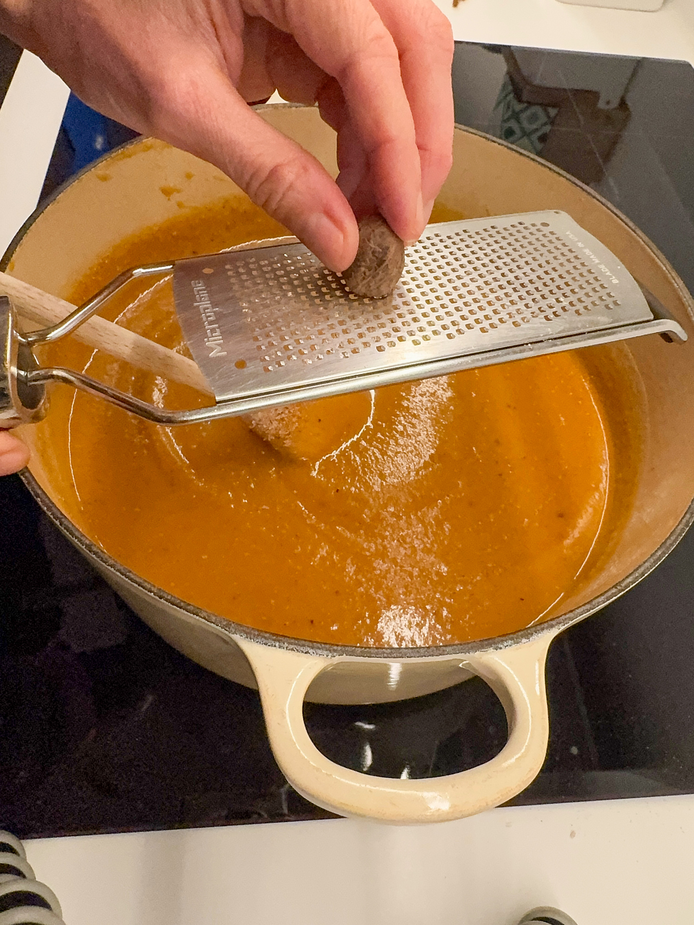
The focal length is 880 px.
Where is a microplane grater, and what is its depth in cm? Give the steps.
Pixel: (425, 315)
Edges: (184, 333), (636, 285)
Size in pixels = sqrt((636 - 184)**2 + (333 - 285)**2) = 455 px
Actual size ~ 12.9 cm
Depth = focal length * actual size / size in pixels = 880 * 12.9 / 455 = 24.9 cm
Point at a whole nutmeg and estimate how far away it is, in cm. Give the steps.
Pixel: (376, 259)
Edges: (370, 297), (381, 216)
Size in pixels = sqrt((381 - 370)**2 + (297 - 216)**2) = 82 px
Actual size ~ 2.3 cm
Depth = focal length * actual size / size in pixels = 880 * 2.3 / 82 = 24.7 cm
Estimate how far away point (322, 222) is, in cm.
23.1
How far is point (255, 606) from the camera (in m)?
0.28
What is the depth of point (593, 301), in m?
0.26
